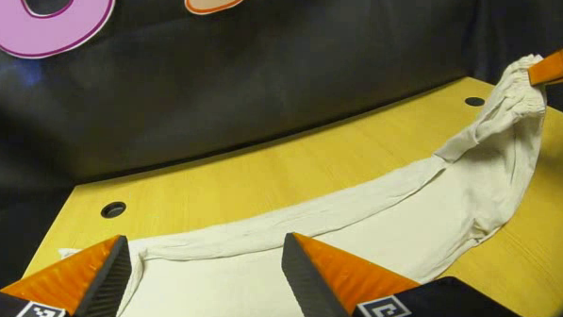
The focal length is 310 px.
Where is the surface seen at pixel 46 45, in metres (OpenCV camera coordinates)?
(-0.375, -0.201, 0.347)

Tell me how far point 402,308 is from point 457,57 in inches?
33.41

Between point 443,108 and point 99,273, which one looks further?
point 443,108

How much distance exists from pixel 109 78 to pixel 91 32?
0.10 meters

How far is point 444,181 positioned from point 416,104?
1.087ft

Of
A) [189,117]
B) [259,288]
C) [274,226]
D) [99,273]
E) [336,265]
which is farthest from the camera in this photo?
[189,117]

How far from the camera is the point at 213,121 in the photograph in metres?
0.57

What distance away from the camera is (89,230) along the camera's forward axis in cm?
45.2

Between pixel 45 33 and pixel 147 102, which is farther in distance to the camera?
pixel 147 102

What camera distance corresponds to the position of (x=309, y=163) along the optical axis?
0.56 m

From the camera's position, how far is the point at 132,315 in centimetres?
29.6

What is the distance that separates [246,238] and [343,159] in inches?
9.75

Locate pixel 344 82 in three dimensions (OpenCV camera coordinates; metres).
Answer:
(0.140, -0.176, 0.618)

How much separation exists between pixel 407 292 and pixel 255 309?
0.865ft

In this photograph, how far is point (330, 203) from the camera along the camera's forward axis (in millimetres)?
443

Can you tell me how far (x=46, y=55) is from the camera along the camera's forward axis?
356mm

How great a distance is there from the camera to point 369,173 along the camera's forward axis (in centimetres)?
50.3

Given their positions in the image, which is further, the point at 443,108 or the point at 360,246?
the point at 443,108

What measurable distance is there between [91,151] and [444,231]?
0.62m

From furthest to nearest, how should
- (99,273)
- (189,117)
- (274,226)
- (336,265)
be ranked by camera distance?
(189,117) → (274,226) → (336,265) → (99,273)

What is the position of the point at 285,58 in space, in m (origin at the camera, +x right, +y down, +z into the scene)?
(0.013, -0.213, 0.544)

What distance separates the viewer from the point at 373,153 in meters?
0.55

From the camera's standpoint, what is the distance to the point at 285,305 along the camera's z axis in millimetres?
304
